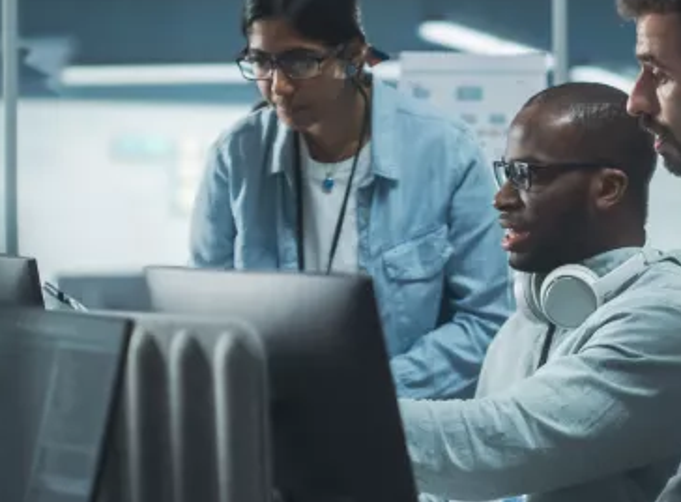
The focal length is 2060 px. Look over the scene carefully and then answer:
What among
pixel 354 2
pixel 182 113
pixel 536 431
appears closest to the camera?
pixel 536 431

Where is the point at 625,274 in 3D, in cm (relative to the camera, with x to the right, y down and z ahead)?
(35, 3, 249)

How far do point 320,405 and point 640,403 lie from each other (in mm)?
443

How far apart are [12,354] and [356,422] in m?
0.36

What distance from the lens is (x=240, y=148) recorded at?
337 centimetres

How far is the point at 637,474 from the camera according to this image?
2469 mm

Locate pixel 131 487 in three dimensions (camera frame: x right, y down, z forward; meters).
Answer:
(-0.21, 0.24, 2.08)

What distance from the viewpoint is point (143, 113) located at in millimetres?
4731

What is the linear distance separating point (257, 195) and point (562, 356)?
0.97 m

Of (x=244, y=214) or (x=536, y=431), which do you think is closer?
(x=536, y=431)

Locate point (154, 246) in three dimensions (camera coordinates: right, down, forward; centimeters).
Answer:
(-42, -1, 467)

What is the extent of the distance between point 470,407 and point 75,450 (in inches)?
23.6

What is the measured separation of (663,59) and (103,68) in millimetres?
2530

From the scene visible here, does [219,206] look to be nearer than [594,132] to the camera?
No

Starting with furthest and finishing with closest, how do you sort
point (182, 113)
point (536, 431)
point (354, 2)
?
point (182, 113)
point (354, 2)
point (536, 431)

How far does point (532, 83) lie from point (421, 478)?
88.0 inches

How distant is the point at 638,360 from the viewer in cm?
242

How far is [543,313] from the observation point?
8.31 ft

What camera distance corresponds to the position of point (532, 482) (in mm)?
2402

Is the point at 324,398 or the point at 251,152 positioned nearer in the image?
the point at 324,398

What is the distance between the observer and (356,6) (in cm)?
319

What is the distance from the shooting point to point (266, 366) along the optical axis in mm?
1984

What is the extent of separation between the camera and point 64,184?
4.42m
